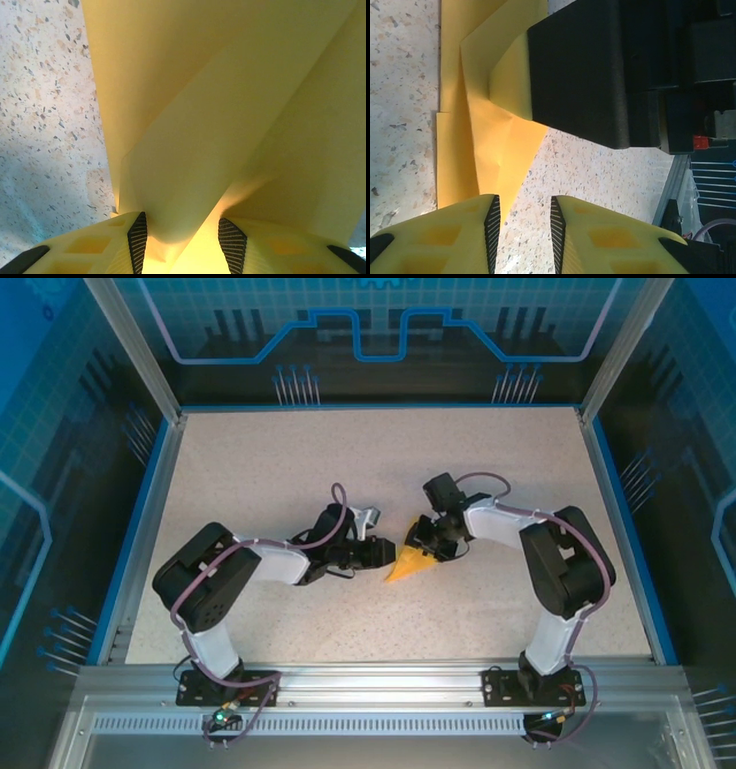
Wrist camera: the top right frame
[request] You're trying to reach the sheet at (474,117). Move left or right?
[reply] Left
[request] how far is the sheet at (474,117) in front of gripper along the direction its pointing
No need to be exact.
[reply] 5cm
